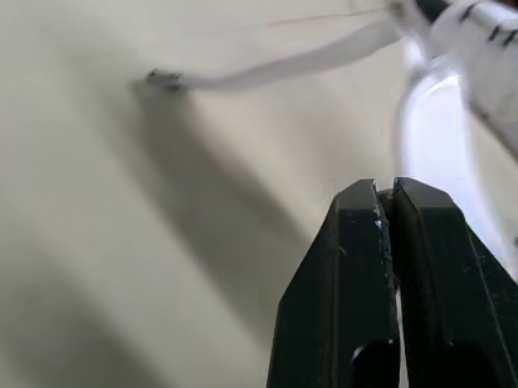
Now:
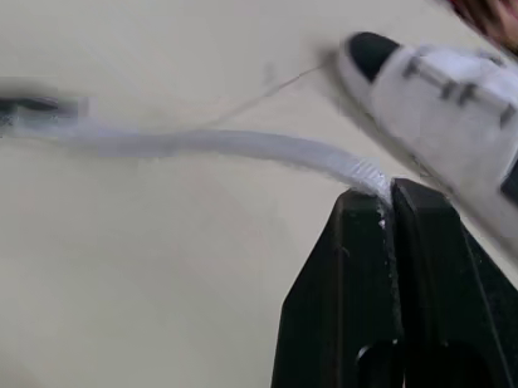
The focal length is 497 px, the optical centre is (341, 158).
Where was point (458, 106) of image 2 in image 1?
[502, 47]
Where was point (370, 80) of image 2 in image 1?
[430, 22]
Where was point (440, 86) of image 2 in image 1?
[489, 30]
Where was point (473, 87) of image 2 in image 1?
[516, 33]
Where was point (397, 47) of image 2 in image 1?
[453, 5]
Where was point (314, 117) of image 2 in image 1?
[383, 39]
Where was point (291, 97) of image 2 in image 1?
[365, 21]
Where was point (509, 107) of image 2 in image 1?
out of view
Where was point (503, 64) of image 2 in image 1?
out of view
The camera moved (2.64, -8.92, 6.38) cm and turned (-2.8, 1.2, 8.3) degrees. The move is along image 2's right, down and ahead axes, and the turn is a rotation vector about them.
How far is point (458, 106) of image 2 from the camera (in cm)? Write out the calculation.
Match in image 1: (502, 47)
Lens distortion: small
With the camera's turn undone = (502, 47) rotated by (2.8, -1.2, -8.3) degrees = (473, 0)
Shift in y = 0 - 106 = -106 px
Pixels from centre = 0 - 158 = -158 px
Depth = (focal length * move down - pixels from centre * move ahead) / shift = (497 * (-8.92) - (-158) * 6.38) / (-106) = (-4433.24 - (-1008.04)) / (-106) = -3425.2 / (-106) = 32.3 cm
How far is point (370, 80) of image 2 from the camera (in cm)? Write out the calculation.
Match in image 1: (430, 22)
Lens distortion: small
With the camera's turn undone = (430, 22) rotated by (2.8, -1.2, -8.3) degrees = (398, -15)
Shift in y = -15 - 80 = -95 px
Pixels from centre = -15 - 158 = -173 px
Depth = (focal length * move down - pixels from centre * move ahead) / shift = (497 * (-8.92) - (-173) * 6.38) / (-95) = (-4433.24 - (-1103.74)) / (-95) = -3329.5 / (-95) = 35.0 cm
